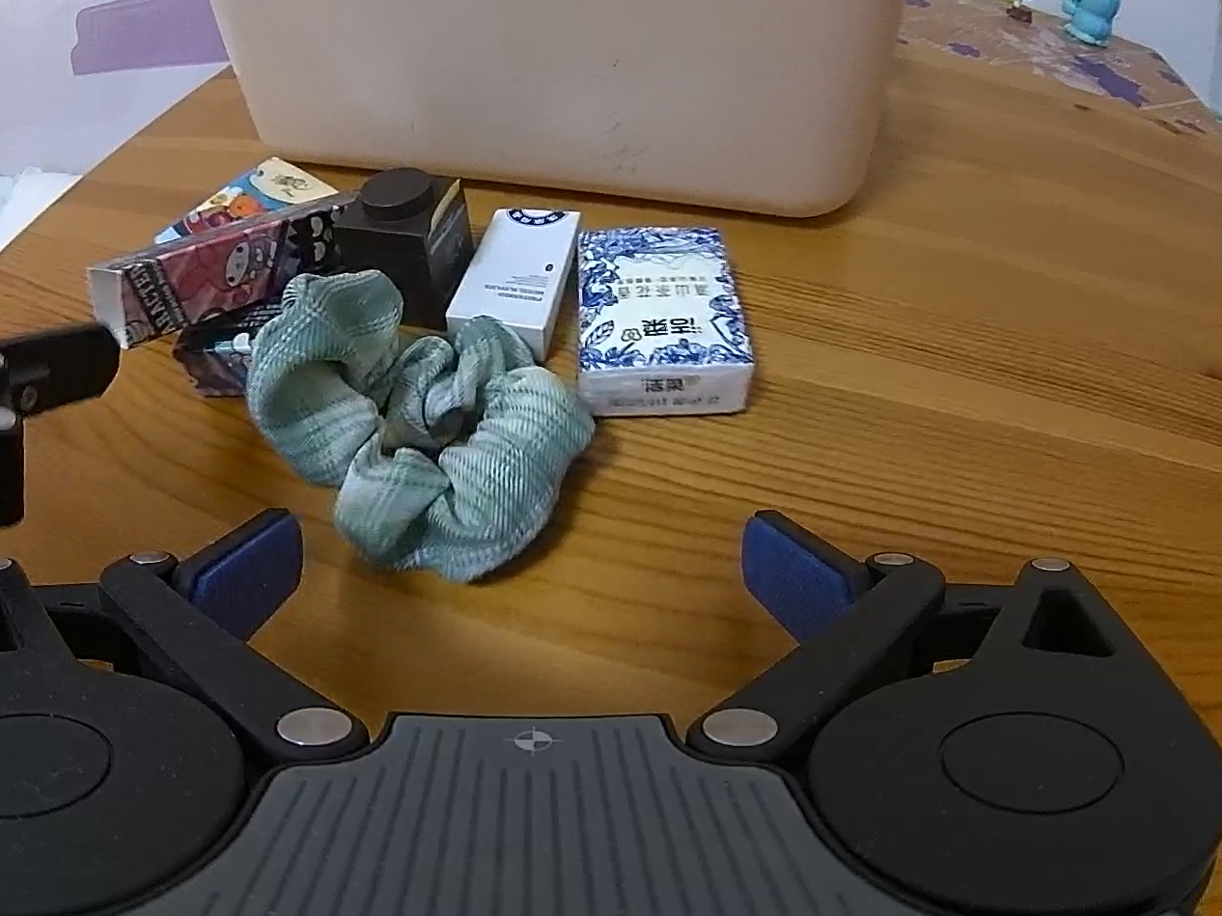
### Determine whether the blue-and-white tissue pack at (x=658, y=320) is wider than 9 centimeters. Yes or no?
No

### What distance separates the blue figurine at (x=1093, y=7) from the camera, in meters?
0.413

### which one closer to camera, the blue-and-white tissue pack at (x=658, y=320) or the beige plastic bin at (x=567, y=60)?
blue-and-white tissue pack

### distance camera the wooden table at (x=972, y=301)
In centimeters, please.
23.0

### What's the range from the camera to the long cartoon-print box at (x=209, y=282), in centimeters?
20.1

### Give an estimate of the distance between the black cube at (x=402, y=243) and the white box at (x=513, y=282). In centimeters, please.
3.8

